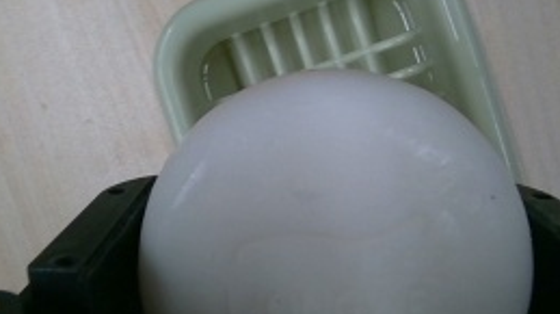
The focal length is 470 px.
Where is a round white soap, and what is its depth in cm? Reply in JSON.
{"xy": [336, 250], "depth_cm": 6.6}
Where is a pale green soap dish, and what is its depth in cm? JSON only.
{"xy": [360, 9], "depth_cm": 13.3}
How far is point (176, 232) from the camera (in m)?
0.07
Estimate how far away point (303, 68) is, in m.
0.14
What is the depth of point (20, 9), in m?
0.16
